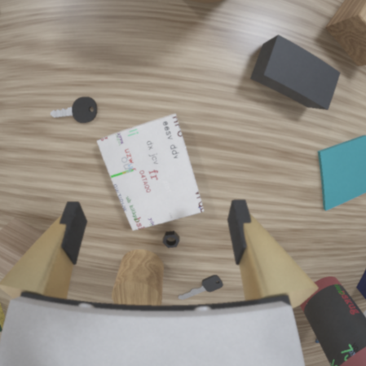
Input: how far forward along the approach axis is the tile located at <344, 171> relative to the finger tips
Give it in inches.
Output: 2.4
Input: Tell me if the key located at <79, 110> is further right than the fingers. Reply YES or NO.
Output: NO
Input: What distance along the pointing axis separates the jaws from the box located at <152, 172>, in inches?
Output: 2.0
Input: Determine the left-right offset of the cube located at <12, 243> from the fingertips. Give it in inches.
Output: left by 5.2
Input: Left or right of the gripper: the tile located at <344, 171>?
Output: right
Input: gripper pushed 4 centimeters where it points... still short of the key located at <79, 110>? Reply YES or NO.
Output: YES
